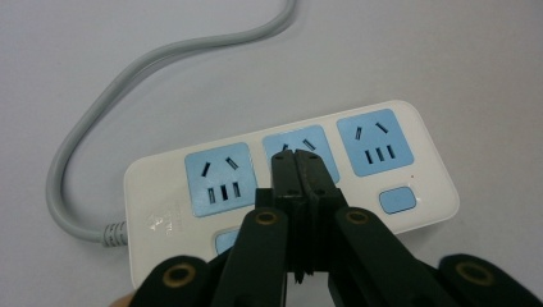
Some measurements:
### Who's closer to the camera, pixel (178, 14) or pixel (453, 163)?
Pixel (453, 163)

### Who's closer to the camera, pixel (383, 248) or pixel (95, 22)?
Pixel (383, 248)

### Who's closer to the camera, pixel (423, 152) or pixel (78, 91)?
Pixel (423, 152)

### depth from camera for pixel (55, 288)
15.0 centimetres

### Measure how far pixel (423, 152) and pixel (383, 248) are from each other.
10.6 centimetres

